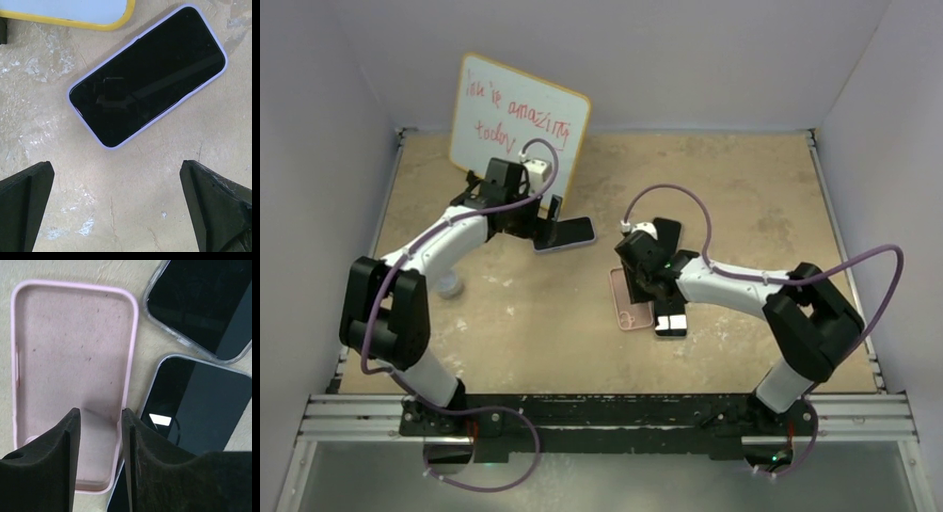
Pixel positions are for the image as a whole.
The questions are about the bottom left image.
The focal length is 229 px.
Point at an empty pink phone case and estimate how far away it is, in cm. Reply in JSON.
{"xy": [71, 360], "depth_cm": 15.4}
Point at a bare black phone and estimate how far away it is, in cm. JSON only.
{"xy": [202, 402], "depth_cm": 15.6}
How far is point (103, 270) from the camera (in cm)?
13.5
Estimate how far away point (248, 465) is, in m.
0.03
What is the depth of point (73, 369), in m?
0.16
